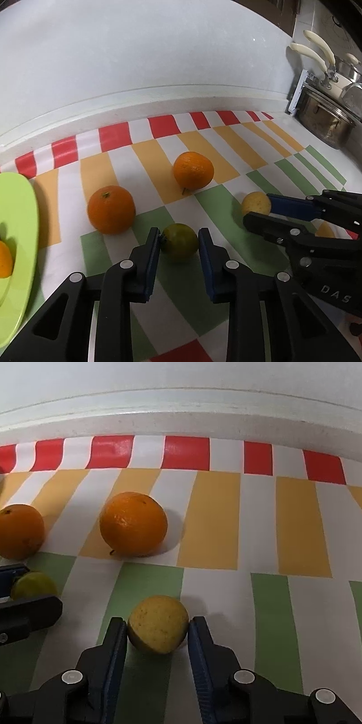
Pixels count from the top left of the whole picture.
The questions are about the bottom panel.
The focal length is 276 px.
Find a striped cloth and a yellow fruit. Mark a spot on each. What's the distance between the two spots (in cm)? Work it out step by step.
Striped cloth: at (287, 529), depth ≈ 17.8 cm
Yellow fruit: at (158, 623), depth ≈ 11.1 cm
Gap in the image plane ≈ 10.1 cm
Depth gap = 17.8 - 11.1 = 6.7 cm
Total distance = √(gap in the image plane² + depth gap²) = √(10.1² + 6.7²) = 12.1 cm
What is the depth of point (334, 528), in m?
0.174
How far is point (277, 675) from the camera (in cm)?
11.4
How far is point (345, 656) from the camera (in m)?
0.114
